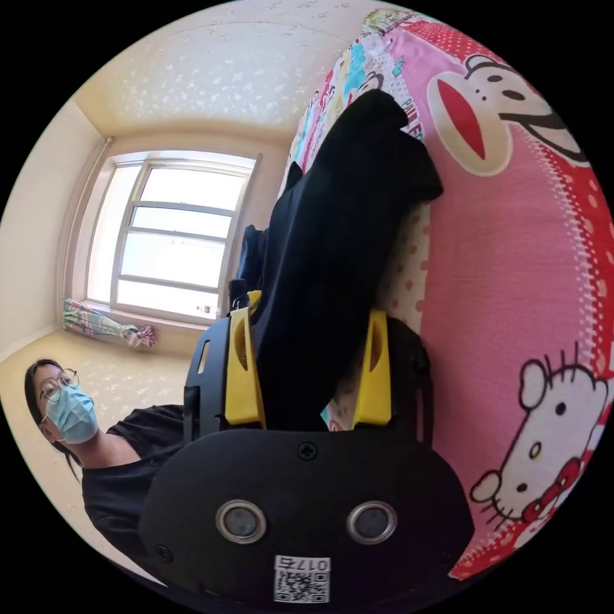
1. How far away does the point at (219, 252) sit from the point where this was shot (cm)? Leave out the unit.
169.3
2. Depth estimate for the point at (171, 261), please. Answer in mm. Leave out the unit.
1561
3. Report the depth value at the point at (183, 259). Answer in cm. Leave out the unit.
159.7
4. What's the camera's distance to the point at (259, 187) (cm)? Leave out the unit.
145.9
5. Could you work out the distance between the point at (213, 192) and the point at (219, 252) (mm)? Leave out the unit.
698
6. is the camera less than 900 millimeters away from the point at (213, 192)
no
